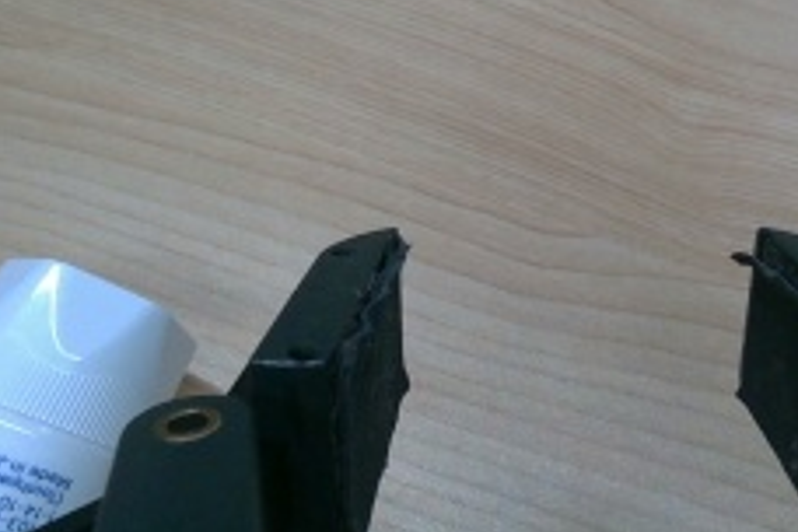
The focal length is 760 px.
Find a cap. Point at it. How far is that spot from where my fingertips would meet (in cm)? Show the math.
Where the fingertips would meet: at (569, 282), depth ≈ 11.2 cm
Cap: at (64, 351), depth ≈ 12.2 cm
Ahead = object depth - fingertip depth = 12.2 - 11.2 = 1.0 cm
Right of the fingertips ≈ -8.0 cm
Down from the fingertips ≈ 1.2 cm
Distance = √(ahead² + right² + down²) = √(1.0² + (-8.0)² + 1.2²) = 8.2 cm
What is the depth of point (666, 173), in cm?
20.3
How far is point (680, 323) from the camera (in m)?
0.177
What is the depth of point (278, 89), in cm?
20.7
